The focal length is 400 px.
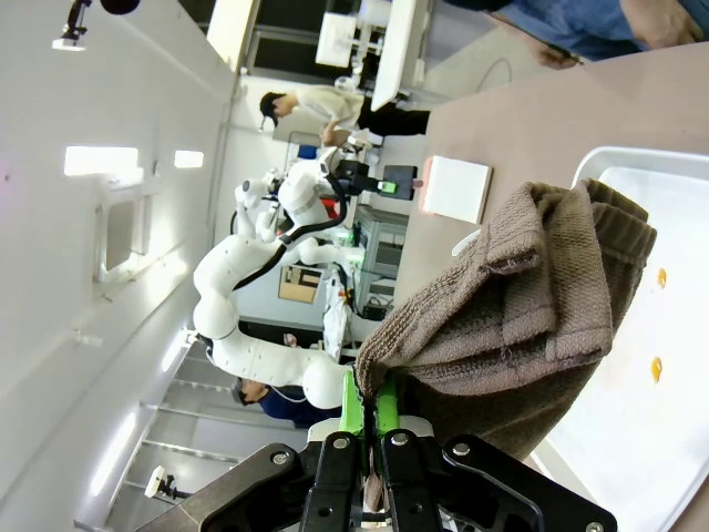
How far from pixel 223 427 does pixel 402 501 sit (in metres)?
4.337

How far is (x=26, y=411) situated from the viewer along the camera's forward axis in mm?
1642

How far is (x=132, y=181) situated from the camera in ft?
9.540

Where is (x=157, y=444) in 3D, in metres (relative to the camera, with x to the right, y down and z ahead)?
(-1.872, 1.608, 3.318)

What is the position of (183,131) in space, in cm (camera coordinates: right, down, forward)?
(-184.0, -155.0, 390.9)

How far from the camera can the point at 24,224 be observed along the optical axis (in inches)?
63.19

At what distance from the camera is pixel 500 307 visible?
0.114 metres

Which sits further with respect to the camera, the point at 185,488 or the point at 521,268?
the point at 185,488

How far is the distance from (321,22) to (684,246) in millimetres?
6591

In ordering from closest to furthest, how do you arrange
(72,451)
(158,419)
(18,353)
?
(18,353), (72,451), (158,419)

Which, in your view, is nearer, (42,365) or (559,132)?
(559,132)

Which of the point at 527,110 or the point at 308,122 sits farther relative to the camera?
the point at 308,122

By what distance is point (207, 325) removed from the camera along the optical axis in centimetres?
98.9

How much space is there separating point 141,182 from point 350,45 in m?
3.011

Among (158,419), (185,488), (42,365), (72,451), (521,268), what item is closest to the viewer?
(521,268)

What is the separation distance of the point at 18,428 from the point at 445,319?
2.489m

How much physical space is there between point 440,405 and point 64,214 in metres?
2.615

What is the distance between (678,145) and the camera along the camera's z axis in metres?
0.284

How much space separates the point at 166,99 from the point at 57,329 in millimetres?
2319

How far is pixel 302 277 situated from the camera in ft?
10.870

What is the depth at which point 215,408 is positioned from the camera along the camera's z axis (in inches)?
163.23

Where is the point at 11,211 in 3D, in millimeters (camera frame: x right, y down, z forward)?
(-1691, -319, 1465)

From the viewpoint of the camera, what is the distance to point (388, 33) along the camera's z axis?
1.965m
